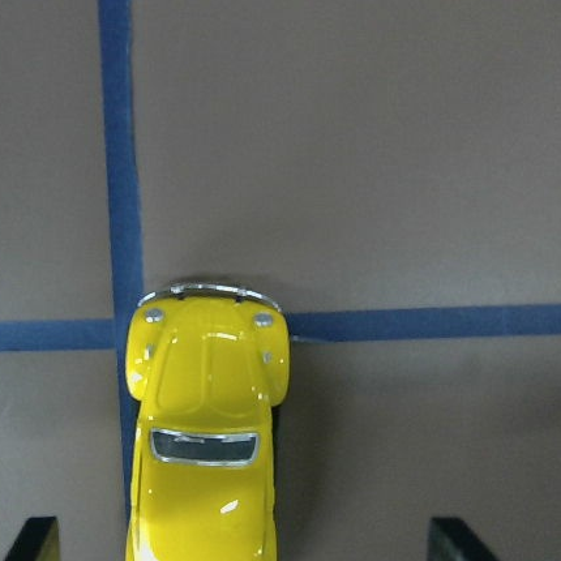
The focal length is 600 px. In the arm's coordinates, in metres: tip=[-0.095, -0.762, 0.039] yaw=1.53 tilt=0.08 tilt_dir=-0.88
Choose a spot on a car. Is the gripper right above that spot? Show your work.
Car: at (201, 496)
Where the gripper would land: (239, 530)
Error right in the picture ~ -0.009 m
Error up in the picture ~ 0.011 m
Picture right, in the arm's axes = (cos(yaw), sin(yaw)) = (cos(1.53), sin(1.53)) = (0.041, 0.999)
Picture up, in the arm's axes = (-sin(yaw), cos(yaw)) = (-0.999, 0.041)
Move = error right * picture right + error up * picture up = -0.009 * (0.041, 0.999) + 0.011 * (-0.999, 0.041) = (-0.011, -0.009) m
Goal = tip + move = (-0.095, -0.762) + (-0.011, -0.009) = (-0.106, -0.771) m
Length of the move = sqrt((-0.011)**2 + (-0.009)**2) = 0.014 m
Lined up (within 0.02 m)? 0.014 < 0.02, so yes
